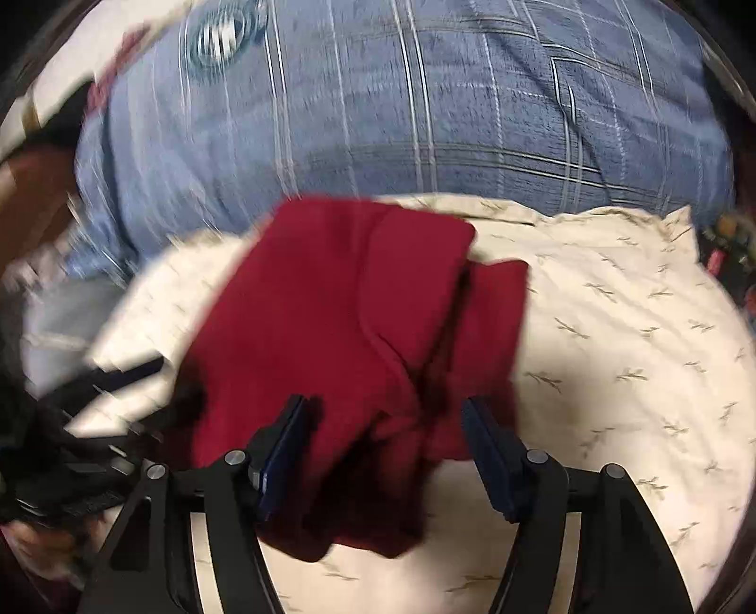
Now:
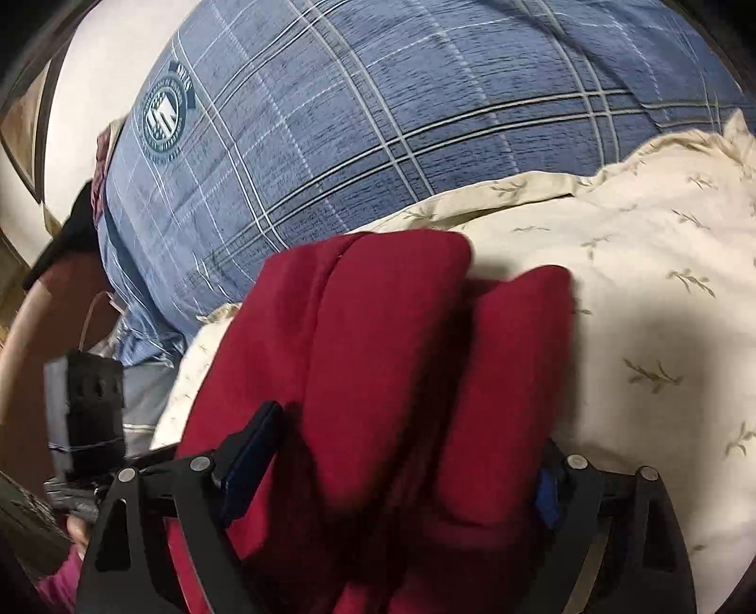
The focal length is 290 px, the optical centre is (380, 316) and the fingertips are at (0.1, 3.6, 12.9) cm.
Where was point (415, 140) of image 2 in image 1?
[440, 152]
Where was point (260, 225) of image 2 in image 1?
[281, 171]
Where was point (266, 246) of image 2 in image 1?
[279, 190]
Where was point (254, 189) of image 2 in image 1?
[288, 138]
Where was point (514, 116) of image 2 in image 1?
[515, 162]
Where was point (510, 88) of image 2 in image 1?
[521, 143]
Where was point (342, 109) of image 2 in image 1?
[395, 106]
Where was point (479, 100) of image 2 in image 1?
[496, 143]
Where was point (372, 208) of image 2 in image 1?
[385, 187]
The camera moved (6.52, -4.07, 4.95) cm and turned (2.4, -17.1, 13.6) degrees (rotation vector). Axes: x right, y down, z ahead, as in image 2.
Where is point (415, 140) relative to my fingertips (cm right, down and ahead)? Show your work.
In image 1: (440, 152)
Lens distortion: significant, but it mostly cancels in the depth
Without the rotation = (440, 152) rotated by (-2.4, 17.1, -13.6) degrees = (491, 133)
Disparity in x = 491 - 415 = 76 px
Pixels from centre = 491 - 380 = 111 px
Depth = (focal length * move right - pixels from centre * move ahead) / disparity = (290 * 6.52 - 111 * 4.95) / 76 = (1890.8 - 549.45) / 76 = 1341.35 / 76 = 17.6 cm
Right of the camera: about 2.4 cm
Down from the camera: about -12.4 cm
From the fingertips = (right, down, depth) - fingertips = (2.4, -12.4, 17.6) - (0.1, 3.6, 12.9) = (2.3, -16.0, 4.7) cm
Would the fingertips close on that exact spot? no
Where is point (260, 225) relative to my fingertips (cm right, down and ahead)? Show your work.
In image 1: (281, 171)
Lens distortion: too large to triangulate
Depth: about 26.9 cm
Right of the camera: about -12.4 cm
Down from the camera: about -9.4 cm
From the fingertips = (right, down, depth) - fingertips = (-12.4, -9.4, 26.9) - (0.1, 3.6, 12.9) = (-12.5, -13.0, 14.0) cm
Would the fingertips close on that exact spot? no
